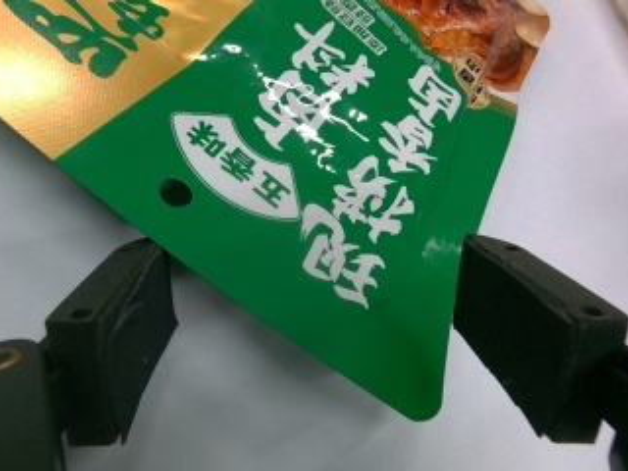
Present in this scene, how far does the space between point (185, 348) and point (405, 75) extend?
0.384 feet

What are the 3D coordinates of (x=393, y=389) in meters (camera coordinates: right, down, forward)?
(0.020, 0.040, 0.112)

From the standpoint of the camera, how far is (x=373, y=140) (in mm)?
137

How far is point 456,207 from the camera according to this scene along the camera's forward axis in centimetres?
14.8

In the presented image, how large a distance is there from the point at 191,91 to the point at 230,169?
25 mm

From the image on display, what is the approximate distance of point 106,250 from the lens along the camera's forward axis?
3.87 inches

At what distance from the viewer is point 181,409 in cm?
9.6

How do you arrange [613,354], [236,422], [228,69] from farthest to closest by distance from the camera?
1. [228,69]
2. [236,422]
3. [613,354]

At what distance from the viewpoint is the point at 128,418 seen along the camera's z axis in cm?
6.7

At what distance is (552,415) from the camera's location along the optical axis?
3.01 inches

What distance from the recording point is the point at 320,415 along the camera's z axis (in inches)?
4.44

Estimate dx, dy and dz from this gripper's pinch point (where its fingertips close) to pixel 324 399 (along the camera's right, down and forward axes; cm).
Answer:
(0.4, 3.6, 0.1)

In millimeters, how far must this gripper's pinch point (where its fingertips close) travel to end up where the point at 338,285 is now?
10

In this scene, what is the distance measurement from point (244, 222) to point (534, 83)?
0.182 meters

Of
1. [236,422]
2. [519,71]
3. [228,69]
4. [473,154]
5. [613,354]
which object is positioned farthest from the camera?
[519,71]

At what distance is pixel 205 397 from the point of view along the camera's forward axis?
0.100 metres

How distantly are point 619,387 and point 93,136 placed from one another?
11.2 cm

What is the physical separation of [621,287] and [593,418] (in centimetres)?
15.2

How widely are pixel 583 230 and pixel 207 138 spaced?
0.567ft

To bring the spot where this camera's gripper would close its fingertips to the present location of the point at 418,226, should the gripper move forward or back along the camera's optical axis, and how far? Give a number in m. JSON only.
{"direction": "forward", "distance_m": 0.023}

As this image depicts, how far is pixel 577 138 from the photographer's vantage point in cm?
22.2

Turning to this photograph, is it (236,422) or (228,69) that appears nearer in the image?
(236,422)

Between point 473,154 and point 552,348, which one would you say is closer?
point 552,348

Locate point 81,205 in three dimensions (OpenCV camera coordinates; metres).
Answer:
(-0.057, -0.007, 0.098)

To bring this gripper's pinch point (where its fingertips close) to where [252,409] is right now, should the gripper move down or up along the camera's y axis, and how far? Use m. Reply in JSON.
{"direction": "down", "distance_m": 0.035}

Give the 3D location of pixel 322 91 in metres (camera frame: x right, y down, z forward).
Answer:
(0.002, -0.045, 0.134)

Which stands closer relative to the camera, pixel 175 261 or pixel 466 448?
pixel 175 261
